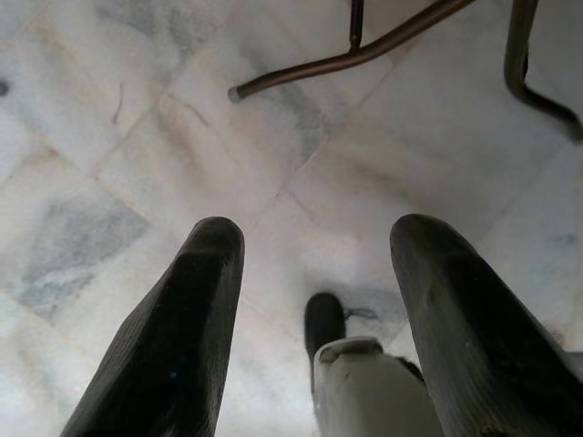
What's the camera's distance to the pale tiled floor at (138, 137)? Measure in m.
0.667 metres.
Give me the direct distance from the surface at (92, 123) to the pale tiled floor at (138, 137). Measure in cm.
8.9 centimetres.
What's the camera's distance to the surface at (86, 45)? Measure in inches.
26.7 inches.
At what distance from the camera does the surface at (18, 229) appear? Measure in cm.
65.3 centimetres.
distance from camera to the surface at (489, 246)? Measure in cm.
65.9 centimetres.
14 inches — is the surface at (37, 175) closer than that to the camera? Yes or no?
No.
